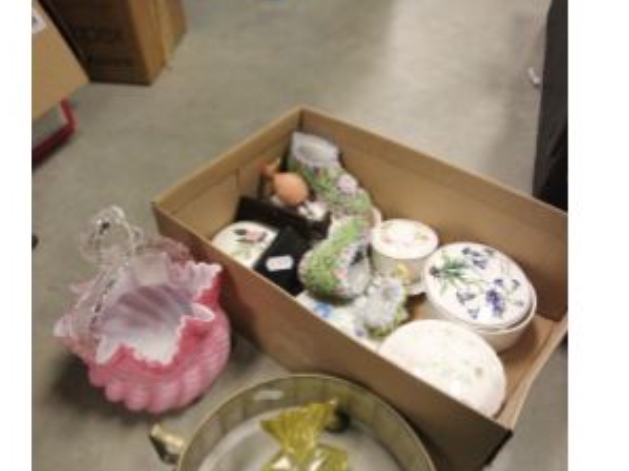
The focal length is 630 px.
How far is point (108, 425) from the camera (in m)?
0.65
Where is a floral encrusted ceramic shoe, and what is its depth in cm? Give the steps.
Position in the image: (329, 175)
Endpoints: (293, 135), (369, 219)
Span in pixels = √((369 − 293)² + (219 − 135)²) = 113 px
Actual span ≈ 13.0 cm
Depth = focal length × actual span / span in pixels = 630 × 13.0 / 113 = 72.5 cm
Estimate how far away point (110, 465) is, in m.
0.62
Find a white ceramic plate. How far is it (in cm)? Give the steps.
Position in the image: (451, 362)
Endpoints: (396, 331), (503, 394)
Span in pixels = √((503 − 396)² + (394 − 331)²) = 124 px
Actual span ≈ 11.2 cm
Depth = focal length × actual span / span in pixels = 630 × 11.2 / 124 = 56.9 cm
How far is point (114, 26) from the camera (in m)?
1.01
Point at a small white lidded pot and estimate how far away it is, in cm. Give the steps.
Position in the image: (480, 291)
Endpoints: (430, 257), (529, 324)
Span in pixels = √((529 − 430)² + (324 − 257)²) = 120 px
Actual span ≈ 11.8 cm
Depth = focal length × actual span / span in pixels = 630 × 11.8 / 120 = 62.0 cm
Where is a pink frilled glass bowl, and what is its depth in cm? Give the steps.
Position in the image: (146, 320)
Endpoints: (104, 211), (181, 406)
Span in pixels = √((181 − 104)² + (406 − 211)²) = 210 px
Actual span ≈ 20.5 cm
Depth = focal length × actual span / span in pixels = 630 × 20.5 / 210 = 61.5 cm
